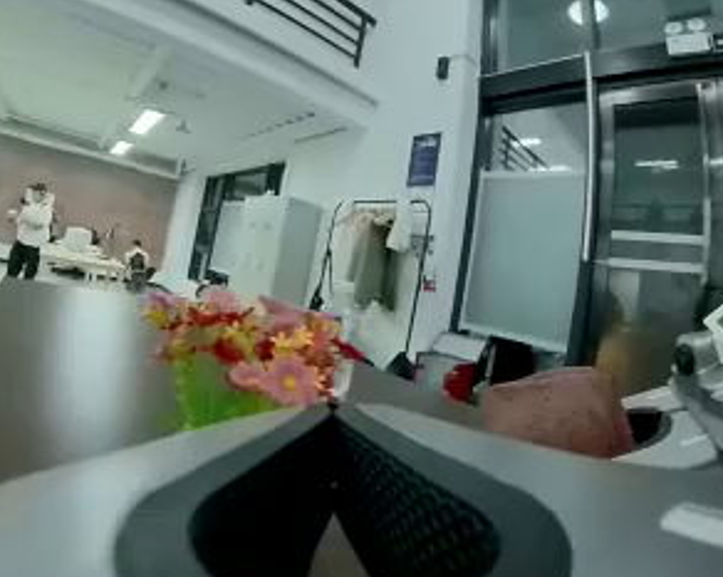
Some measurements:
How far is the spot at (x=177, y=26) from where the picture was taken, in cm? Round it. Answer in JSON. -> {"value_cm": 206}
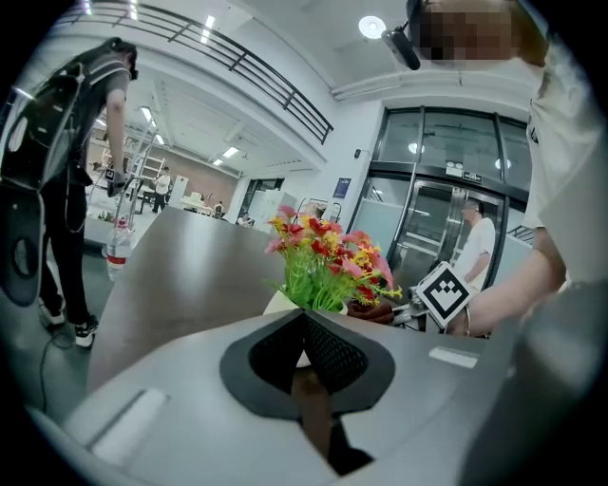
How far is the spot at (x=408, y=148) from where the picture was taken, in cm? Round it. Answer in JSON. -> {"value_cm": 235}
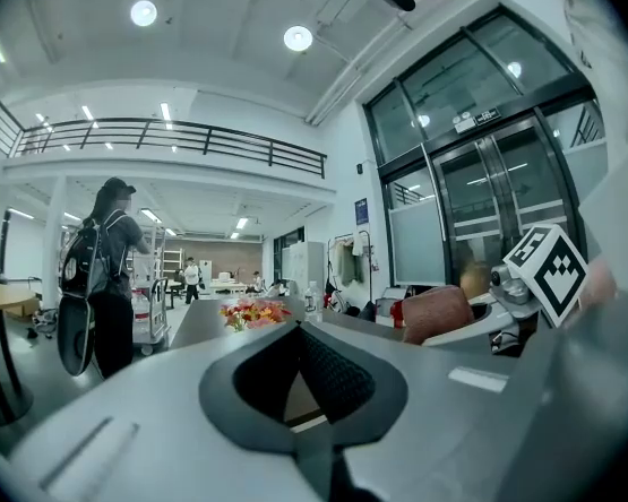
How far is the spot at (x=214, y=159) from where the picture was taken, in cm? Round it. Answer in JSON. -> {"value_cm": 237}
